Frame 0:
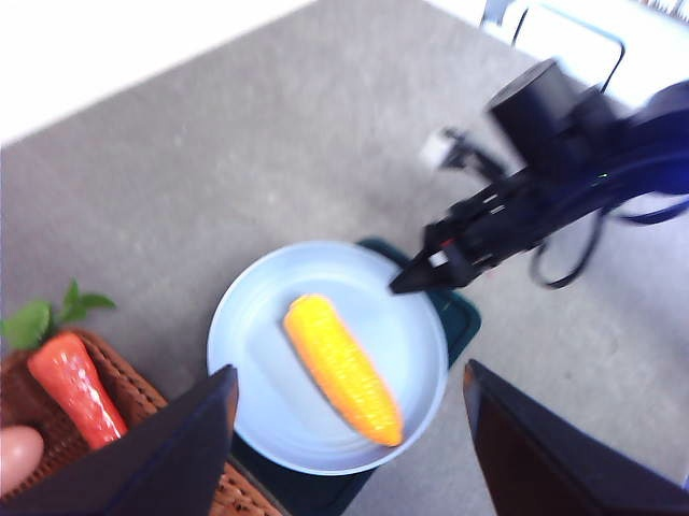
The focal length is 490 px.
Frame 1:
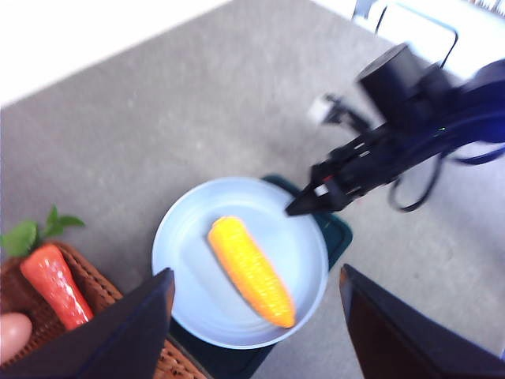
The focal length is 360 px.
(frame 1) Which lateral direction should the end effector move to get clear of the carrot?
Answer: Right.
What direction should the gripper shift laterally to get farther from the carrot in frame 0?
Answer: Right.
